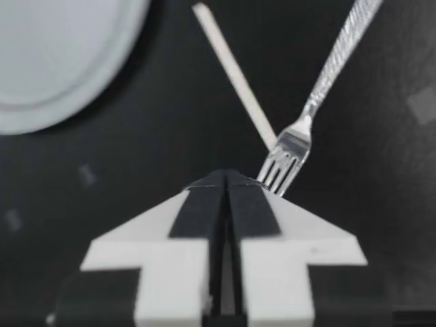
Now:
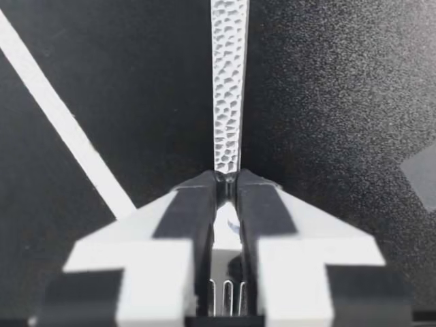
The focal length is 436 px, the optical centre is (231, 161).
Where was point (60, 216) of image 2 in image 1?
[224, 120]
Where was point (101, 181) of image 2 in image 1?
[248, 102]
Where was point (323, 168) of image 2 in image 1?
[363, 98]
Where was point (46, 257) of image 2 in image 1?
[213, 142]
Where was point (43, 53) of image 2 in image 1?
[227, 37]
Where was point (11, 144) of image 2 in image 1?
[204, 82]
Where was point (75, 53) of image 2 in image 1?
[243, 37]
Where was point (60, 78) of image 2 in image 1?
[234, 49]
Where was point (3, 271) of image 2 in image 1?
[189, 149]
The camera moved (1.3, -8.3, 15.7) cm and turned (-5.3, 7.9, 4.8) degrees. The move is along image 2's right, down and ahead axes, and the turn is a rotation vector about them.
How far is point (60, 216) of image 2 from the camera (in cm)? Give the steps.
Match in image 1: (224, 120)
Lens distortion: small
With the camera's turn undone = (224, 120) rotated by (5.3, -7.9, -4.8) degrees = (158, 81)
Disparity in y = 81 - 216 = -135 px
Pixels from centre = 81 - 161 = -80 px
Depth = (focal length · move down - pixels from centre · move ahead) / disparity = (436 · (-8.3) - (-80) · 15.7) / (-135) = (-3618.8 - (-1256)) / (-135) = -2362.8 / (-135) = 17.5 cm
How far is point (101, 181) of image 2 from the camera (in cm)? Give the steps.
Match in image 1: (248, 102)
Lens distortion: small
With the camera's turn undone = (248, 102) rotated by (5.3, -7.9, -4.8) degrees = (181, 61)
Disparity in y = 61 - 181 = -120 px
Pixels from centre = 61 - 161 = -100 px
Depth = (focal length · move down - pixels from centre · move ahead) / disparity = (436 · (-8.3) - (-100) · 15.7) / (-120) = (-3618.8 - (-1570)) / (-120) = -2048.8 / (-120) = 17.1 cm
